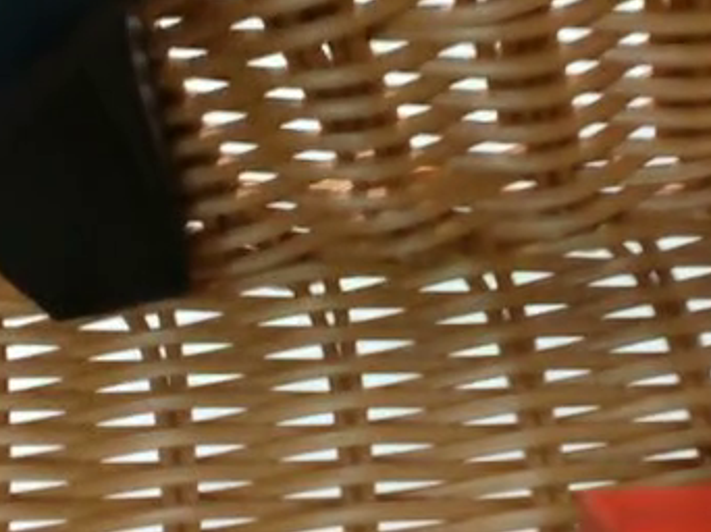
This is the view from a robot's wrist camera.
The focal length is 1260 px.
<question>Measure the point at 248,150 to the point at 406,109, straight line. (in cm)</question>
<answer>2.1cm</answer>
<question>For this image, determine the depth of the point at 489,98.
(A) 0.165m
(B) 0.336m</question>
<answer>(A) 0.165m</answer>
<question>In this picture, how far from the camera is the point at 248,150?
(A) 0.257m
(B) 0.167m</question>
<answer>(B) 0.167m</answer>
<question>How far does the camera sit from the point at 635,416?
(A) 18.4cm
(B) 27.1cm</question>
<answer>(A) 18.4cm</answer>
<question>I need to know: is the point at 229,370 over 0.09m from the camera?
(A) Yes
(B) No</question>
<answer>(A) Yes</answer>
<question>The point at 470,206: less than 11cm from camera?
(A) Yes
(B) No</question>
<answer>(B) No</answer>
